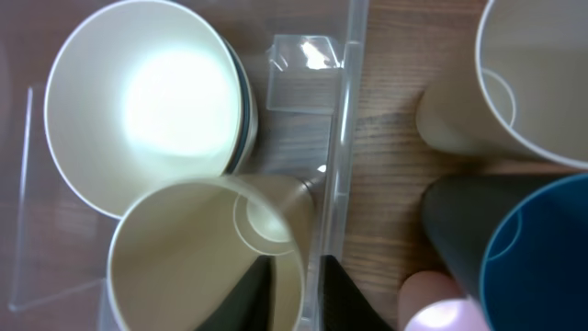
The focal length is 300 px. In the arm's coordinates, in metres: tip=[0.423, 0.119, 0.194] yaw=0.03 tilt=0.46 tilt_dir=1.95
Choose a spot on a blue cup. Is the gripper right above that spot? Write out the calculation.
Blue cup: pixel (476, 207)
Where the gripper would land: (326, 200)
Gap right in the picture ≈ 0.082 m
Gap up in the picture ≈ 0.014 m (as if seen from straight overhead; perspective puts the point's pixel below the landing spot)
Picture right, in the arm's axes = (cos(yaw), sin(yaw)) = (cos(0.03), sin(0.03)) = (1.000, 0.030)
Picture up, in the arm's axes = (-sin(yaw), cos(yaw)) = (-0.030, 1.000)
Move = gap right × picture right + gap up × picture up = 0.082 × (1.000, 0.030) + 0.014 × (-0.030, 1.000) = (0.082, 0.016) m
Goal = tip + move = (0.423, 0.119) + (0.082, 0.016) = (0.505, 0.135) m
Distance to move = √(0.082² + 0.016²) = 0.084 m
Lined up (within 0.02 m)? 0.084 ≥ 0.02, so no
